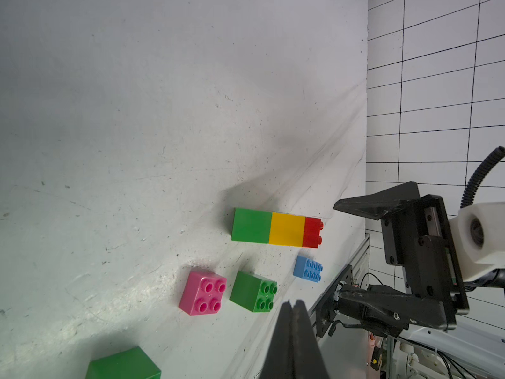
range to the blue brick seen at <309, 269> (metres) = 0.368
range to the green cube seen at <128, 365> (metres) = 0.153
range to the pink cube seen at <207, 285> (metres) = 0.202
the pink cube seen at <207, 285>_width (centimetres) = 3.6
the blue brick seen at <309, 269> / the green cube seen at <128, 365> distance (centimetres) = 26.5
